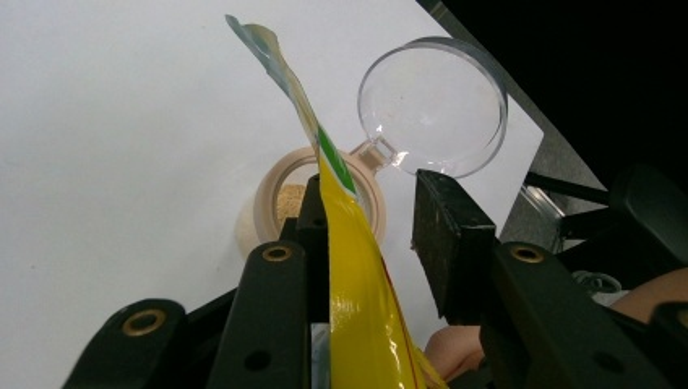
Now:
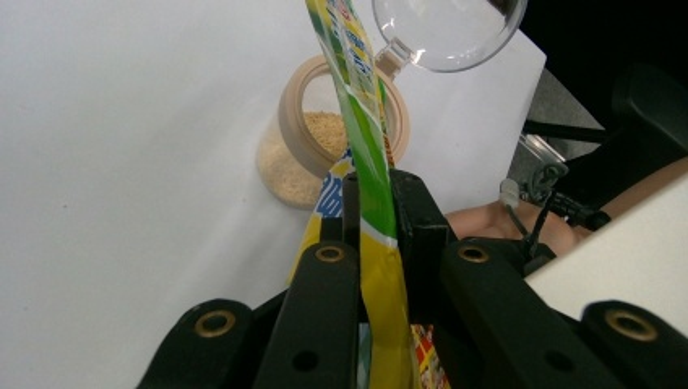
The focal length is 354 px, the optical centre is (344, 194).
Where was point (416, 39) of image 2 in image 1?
[401, 142]
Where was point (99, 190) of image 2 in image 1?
[71, 251]
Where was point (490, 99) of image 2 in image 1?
[483, 175]
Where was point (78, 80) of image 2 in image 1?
[68, 137]
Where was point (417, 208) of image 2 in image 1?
on the gripper
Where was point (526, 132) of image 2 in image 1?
[527, 183]
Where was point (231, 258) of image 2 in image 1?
hidden
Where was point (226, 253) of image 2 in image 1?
hidden
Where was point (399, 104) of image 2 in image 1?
[379, 201]
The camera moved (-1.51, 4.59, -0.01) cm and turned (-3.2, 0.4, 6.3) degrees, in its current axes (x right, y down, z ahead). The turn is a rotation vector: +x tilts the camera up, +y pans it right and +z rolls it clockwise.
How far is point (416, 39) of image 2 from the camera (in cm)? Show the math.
In image 1: (401, 142)
Lens distortion: small
With the camera's turn undone = (401, 142) rotated by (3.2, -0.4, -6.3) degrees = (392, 116)
Disparity in y = 116 - 39 = 77 px
Pixels from centre = 116 - 194 = -78 px
Depth = (focal length * move down - pixels from centre * move ahead) / disparity = (354 * 4.59 - (-78) * (-0.01)) / 77 = (1624.86 - 0.78) / 77 = 1624.08 / 77 = 21.1 cm
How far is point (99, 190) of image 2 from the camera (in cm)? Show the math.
In image 1: (71, 251)
Lens distortion: small
With the camera's turn undone = (71, 251) rotated by (3.2, -0.4, -6.3) degrees = (77, 261)
Disparity in y = 261 - 190 = 71 px
Pixels from centre = 261 - 194 = 67 px
Depth = (focal length * move down - pixels from centre * move ahead) / disparity = (354 * 4.59 - 67 * (-0.01)) / 71 = (1624.86 - (-0.67)) / 71 = 1625.53 / 71 = 22.9 cm
